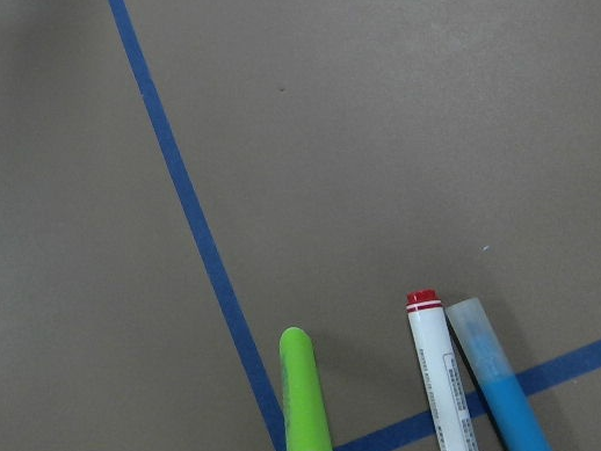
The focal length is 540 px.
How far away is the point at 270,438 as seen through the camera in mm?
259

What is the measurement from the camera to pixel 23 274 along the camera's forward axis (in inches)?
12.45

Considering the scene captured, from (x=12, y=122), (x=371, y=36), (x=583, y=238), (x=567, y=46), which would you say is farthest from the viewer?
(x=12, y=122)

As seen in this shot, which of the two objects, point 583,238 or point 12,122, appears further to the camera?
point 12,122

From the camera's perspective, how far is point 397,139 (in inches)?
10.86

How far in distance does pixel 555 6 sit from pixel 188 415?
0.905 ft

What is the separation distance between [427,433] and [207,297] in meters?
0.126

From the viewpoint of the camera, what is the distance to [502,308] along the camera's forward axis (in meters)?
0.246

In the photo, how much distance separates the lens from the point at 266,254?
0.280 metres

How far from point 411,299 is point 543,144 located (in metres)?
0.097

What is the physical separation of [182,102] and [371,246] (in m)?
0.142

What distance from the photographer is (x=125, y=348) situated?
288 millimetres

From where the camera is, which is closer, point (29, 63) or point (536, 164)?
point (536, 164)

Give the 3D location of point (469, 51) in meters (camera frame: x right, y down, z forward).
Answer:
(0.086, -0.089, 0.276)

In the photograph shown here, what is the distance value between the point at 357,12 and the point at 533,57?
9.5cm

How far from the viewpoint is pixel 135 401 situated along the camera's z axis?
280mm

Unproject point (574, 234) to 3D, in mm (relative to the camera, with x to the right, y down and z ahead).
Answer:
(122, 4, 245)

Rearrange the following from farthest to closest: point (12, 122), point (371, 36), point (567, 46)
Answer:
point (12, 122)
point (371, 36)
point (567, 46)

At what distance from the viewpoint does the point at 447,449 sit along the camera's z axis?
0.226m

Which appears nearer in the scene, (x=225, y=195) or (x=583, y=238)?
(x=583, y=238)

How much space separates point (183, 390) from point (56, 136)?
181 millimetres

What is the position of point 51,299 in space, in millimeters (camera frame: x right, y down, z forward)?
(-146, 44, 307)

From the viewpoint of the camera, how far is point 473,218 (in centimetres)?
25.8
